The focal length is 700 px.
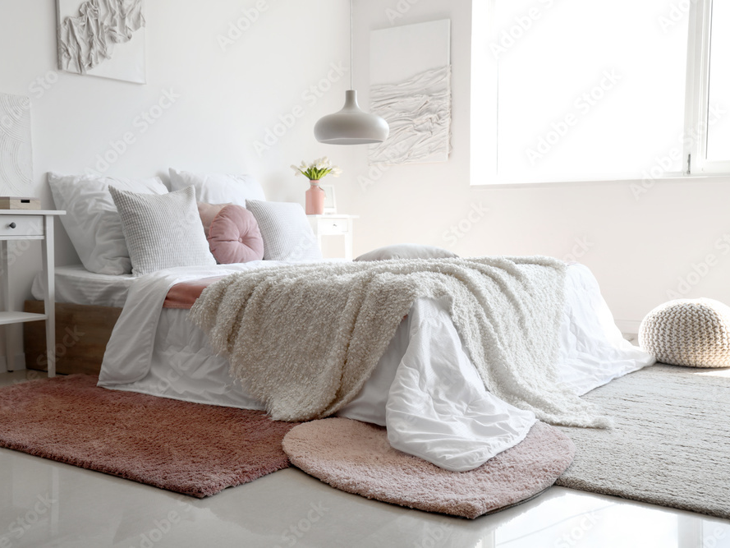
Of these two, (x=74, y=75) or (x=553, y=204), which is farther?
(x=553, y=204)

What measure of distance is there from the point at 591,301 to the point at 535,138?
216 cm

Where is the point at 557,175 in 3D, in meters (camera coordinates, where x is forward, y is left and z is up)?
(5.12, -1.40, 0.71)

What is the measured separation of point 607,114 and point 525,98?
633 mm

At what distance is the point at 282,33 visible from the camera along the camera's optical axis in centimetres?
507

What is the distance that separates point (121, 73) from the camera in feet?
12.7

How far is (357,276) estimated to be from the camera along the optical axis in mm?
2441

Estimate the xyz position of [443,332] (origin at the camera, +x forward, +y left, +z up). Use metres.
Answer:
(2.27, -0.25, -0.19)

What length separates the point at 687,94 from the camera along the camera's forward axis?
4512mm

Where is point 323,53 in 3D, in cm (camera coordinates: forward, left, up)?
(552, 32, 173)

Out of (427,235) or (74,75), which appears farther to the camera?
(427,235)

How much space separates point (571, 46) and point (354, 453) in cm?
398

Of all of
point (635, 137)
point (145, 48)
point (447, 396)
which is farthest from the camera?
point (635, 137)

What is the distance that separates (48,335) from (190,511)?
5.76ft

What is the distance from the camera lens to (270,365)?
252cm

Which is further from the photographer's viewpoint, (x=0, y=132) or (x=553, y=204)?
(x=553, y=204)

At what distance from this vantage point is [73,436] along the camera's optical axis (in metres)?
2.25

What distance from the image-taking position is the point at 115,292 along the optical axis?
3111 mm

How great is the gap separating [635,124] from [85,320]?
12.2 ft

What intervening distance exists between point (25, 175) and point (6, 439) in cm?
162

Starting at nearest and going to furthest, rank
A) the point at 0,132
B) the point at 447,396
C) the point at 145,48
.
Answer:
the point at 447,396, the point at 0,132, the point at 145,48

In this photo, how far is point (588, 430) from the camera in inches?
91.5

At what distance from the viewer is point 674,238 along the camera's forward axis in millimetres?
4486
